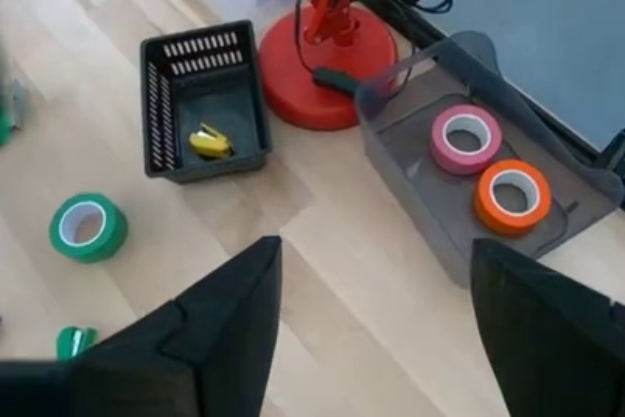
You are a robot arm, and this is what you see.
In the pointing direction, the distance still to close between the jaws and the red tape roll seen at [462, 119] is 14.4 in.
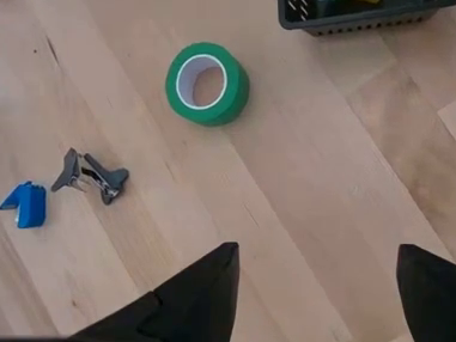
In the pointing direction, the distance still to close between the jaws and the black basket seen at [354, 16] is 7.0 in.
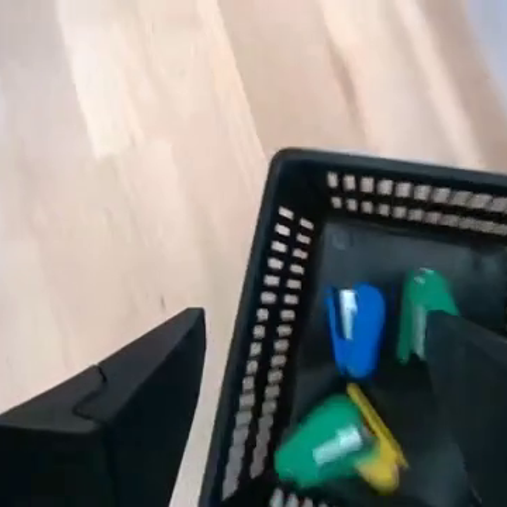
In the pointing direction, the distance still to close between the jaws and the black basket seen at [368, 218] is 4.2 in.
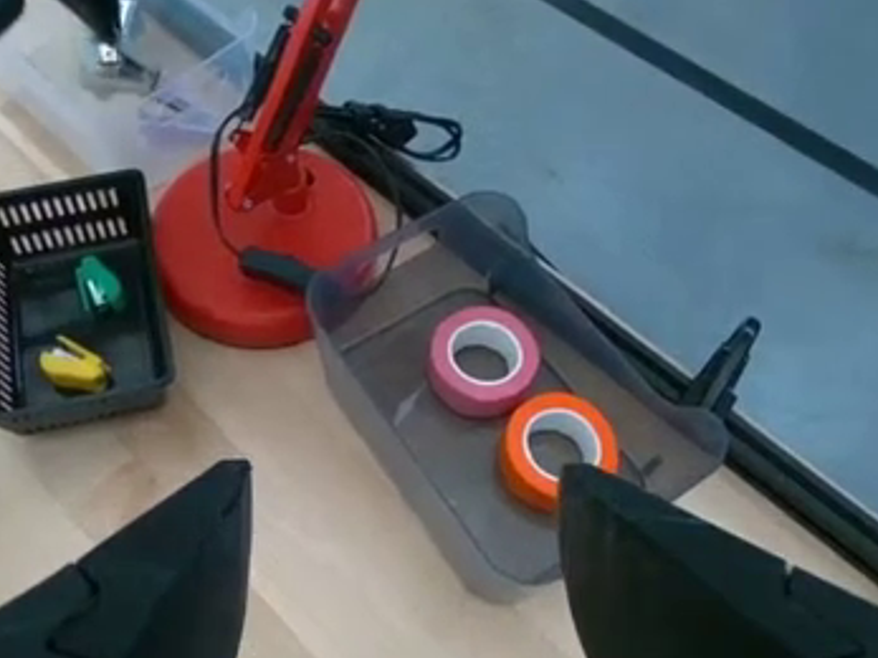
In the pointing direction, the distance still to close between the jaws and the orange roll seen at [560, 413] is 12.7 in.
